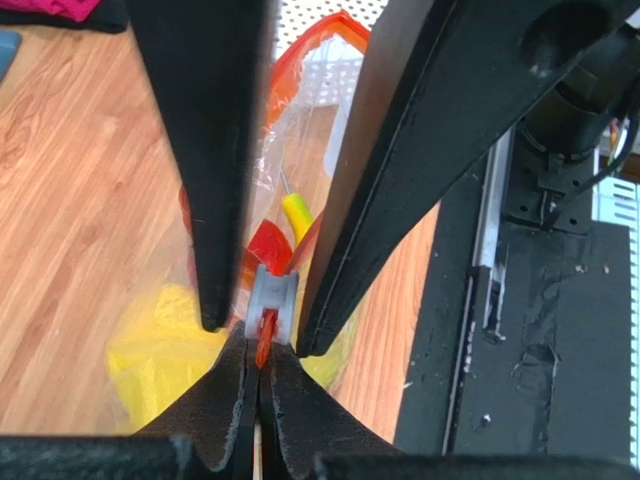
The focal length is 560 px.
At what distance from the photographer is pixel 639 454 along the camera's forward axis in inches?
15.50

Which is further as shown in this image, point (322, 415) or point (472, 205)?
point (472, 205)

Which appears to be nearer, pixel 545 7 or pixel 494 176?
pixel 545 7

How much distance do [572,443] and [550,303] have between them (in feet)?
0.343

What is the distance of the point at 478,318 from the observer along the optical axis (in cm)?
43.4

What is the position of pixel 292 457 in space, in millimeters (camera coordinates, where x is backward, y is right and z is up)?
(-67, -3, -27)

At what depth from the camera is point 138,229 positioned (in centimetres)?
43.7

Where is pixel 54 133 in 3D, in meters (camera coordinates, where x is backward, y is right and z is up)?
(-0.474, -0.233, 0.094)

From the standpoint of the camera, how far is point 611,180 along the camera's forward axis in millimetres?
513

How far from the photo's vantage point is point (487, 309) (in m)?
0.439

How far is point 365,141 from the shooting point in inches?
3.39

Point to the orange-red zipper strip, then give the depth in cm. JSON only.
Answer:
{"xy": [263, 336], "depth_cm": 12.9}

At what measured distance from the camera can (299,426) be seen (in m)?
0.081

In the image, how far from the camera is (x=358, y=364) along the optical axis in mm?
404

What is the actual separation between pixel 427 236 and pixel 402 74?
0.401 meters

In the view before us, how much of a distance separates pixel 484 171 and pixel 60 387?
1.283 ft

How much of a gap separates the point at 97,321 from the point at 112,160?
0.148 m

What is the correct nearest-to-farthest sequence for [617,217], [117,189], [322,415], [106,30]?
1. [322,415]
2. [117,189]
3. [617,217]
4. [106,30]
